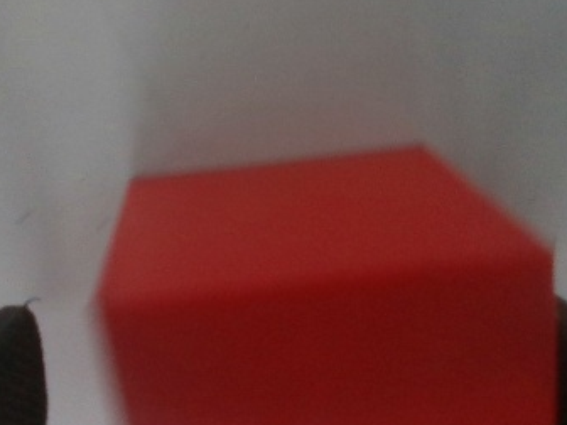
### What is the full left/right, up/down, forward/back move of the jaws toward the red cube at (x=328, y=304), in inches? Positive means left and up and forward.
[-0.2, 0.8, -0.7]

